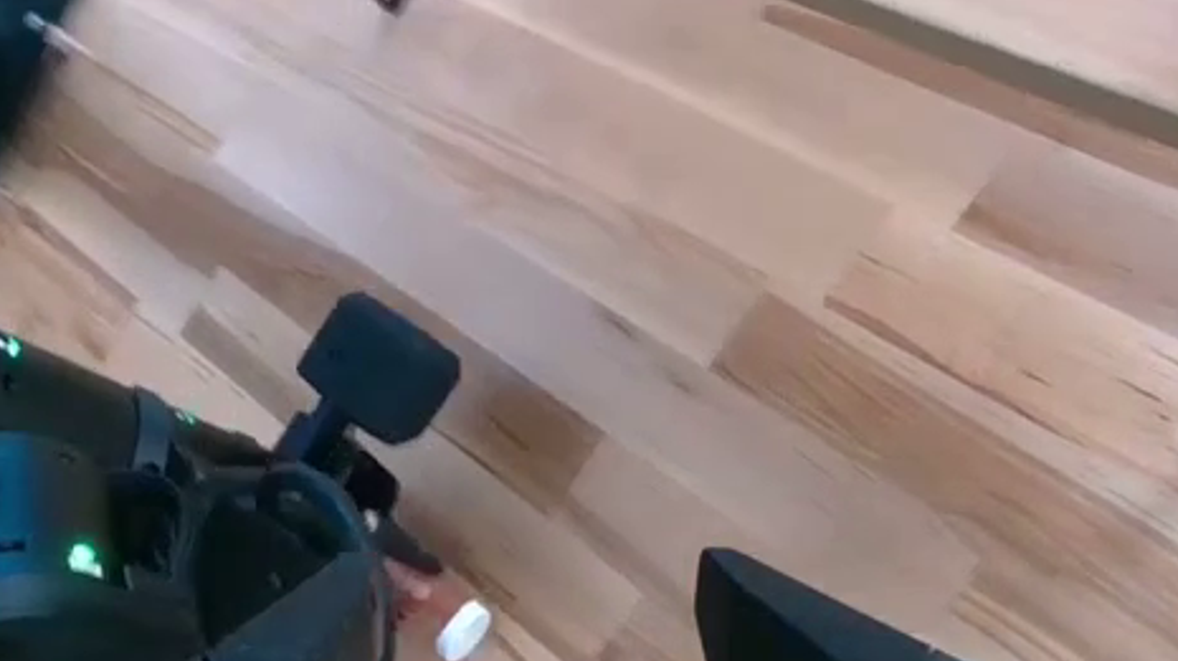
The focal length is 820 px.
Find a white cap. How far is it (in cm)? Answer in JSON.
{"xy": [467, 629], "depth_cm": 34.9}
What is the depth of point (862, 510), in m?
0.30
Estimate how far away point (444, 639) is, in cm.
35.1
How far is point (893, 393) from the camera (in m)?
0.30
